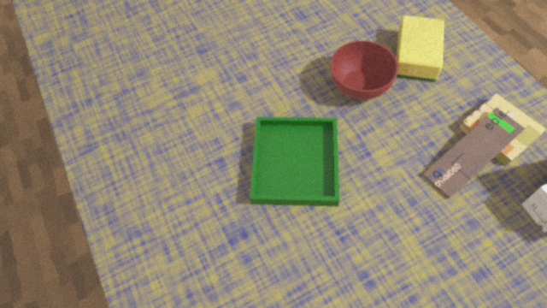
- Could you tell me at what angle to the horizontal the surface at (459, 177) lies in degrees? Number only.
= 10
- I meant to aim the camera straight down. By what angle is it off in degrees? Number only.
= 30
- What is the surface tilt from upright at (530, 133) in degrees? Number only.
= 89
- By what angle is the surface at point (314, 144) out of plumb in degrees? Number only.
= 90
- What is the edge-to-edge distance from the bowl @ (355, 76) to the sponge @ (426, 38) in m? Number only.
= 0.005
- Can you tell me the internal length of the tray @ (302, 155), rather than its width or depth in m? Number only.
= 0.112
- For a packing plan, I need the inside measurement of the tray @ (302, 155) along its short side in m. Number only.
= 0.099
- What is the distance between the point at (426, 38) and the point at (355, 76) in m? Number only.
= 0.114
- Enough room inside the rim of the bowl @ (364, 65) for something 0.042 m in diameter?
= Yes
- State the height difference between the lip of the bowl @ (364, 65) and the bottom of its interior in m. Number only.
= 0.039
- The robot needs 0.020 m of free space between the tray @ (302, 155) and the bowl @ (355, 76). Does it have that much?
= Yes
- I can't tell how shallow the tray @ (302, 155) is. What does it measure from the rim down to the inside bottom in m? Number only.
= 0.012
